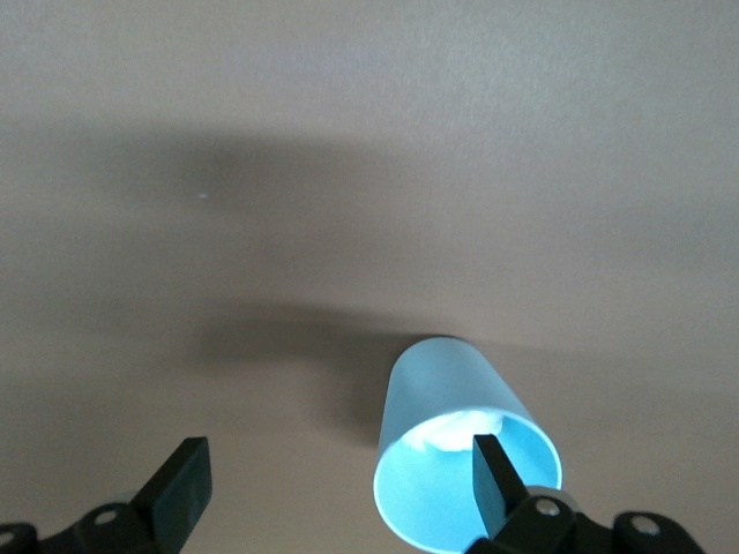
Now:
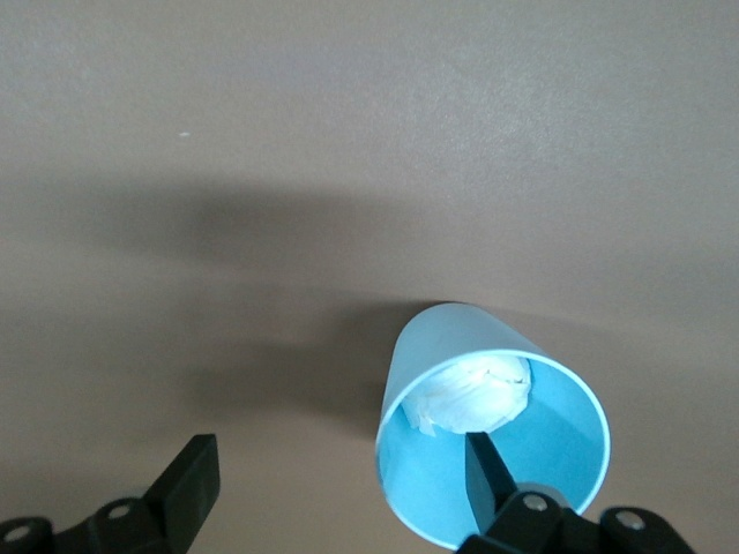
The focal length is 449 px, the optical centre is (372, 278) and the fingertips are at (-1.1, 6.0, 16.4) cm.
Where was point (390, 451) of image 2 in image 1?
[388, 473]
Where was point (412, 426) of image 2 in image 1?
[406, 445]
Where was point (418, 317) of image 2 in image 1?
[413, 350]
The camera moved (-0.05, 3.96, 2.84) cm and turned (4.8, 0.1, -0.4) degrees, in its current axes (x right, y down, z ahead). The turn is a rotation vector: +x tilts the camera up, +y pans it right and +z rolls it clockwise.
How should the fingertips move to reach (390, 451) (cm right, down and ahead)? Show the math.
Same point in image 1: (388, 473)
Lens distortion: small
With the camera's turn undone = (388, 473) rotated by (-4.8, -0.1, 0.4) degrees = (386, 520)
Parallax in y = 520 - 451 = 69 px
Pixels from centre = 520 - 278 = 242 px
Depth = (focal length * move down - pixels from centre * move ahead) / parallax = (449 * 3.96 - 242 * 2.84) / 69 = (1778.04 - 687.28) / 69 = 1090.76 / 69 = 15.8 cm
Right of the camera = (x - centre x) * depth / focal length = (390 - 372) * 15.8 / 449 = 0.6 cm
Down from the camera = (y - centre y) * depth / focal length = (451 - 278) * 15.8 / 449 = 6.1 cm
From the fingertips = (right, down, depth) - fingertips = (0.6, 6.1, 15.8) - (-1.1, 6.0, 16.4) = (1.7, 0.1, -0.6) cm
Between the fingers? yes
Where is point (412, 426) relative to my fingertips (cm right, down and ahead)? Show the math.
Same point in image 1: (406, 445)
Lens distortion: small
With the camera's turn undone = (406, 445) rotated by (-4.8, -0.1, 0.4) degrees = (405, 490)
Parallax in y = 490 - 426 = 64 px
Pixels from centre = 490 - 278 = 212 px
Depth = (focal length * move down - pixels from centre * move ahead) / parallax = (449 * 3.96 - 212 * 2.84) / 64 = (1778.04 - 602.08) / 64 = 1175.96 / 64 = 18.4 cm
Right of the camera = (x - centre x) * depth / focal length = (412 - 372) * 18.4 / 449 = 1.6 cm
Down from the camera = (y - centre y) * depth / focal length = (426 - 278) * 18.4 / 449 = 6.1 cm
From the fingertips = (right, down, depth) - fingertips = (1.6, 6.1, 18.4) - (-1.1, 6.0, 16.4) = (2.7, 0.1, 2.0) cm
Between the fingers? no
